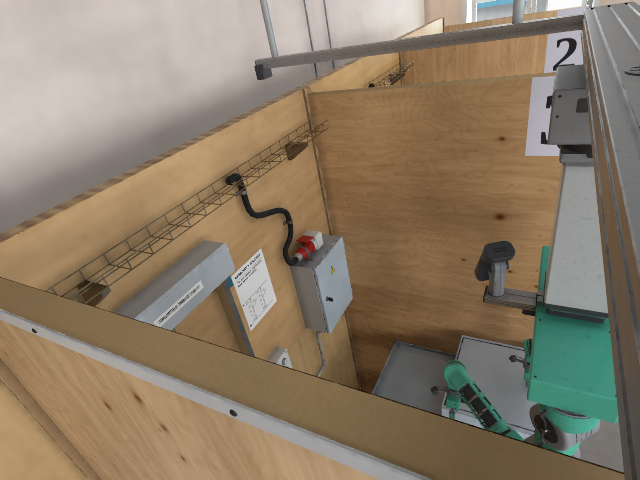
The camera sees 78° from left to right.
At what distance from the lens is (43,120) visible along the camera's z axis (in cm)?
139.1

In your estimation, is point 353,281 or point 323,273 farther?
point 353,281

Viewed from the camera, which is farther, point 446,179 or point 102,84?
point 446,179

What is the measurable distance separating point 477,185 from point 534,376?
997 mm

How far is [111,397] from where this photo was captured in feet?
2.065

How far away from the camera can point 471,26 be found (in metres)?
3.813

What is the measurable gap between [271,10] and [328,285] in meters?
1.715

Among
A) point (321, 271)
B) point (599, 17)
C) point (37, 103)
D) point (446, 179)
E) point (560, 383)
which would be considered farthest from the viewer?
point (321, 271)

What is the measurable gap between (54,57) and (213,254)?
0.914 meters

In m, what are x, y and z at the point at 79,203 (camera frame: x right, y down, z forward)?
(-0.621, -0.094, 1.019)

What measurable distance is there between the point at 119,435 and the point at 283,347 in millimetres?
1242

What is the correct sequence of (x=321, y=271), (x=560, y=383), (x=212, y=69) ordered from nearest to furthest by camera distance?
(x=560, y=383), (x=321, y=271), (x=212, y=69)

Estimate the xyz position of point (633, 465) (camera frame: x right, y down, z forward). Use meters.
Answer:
(0.146, 0.105, 0.183)

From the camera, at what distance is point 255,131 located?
5.241ft

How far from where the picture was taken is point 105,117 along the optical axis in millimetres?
1583

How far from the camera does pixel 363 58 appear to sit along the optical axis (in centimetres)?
240.6

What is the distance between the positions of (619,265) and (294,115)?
67.16 inches

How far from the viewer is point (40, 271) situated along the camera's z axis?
0.956 meters

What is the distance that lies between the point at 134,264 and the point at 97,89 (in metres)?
0.818

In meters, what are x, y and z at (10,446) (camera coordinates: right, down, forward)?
(-0.737, 0.492, 0.940)

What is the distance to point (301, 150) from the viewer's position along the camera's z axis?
1756mm

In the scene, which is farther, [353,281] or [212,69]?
[353,281]

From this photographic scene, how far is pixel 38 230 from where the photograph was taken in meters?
0.943
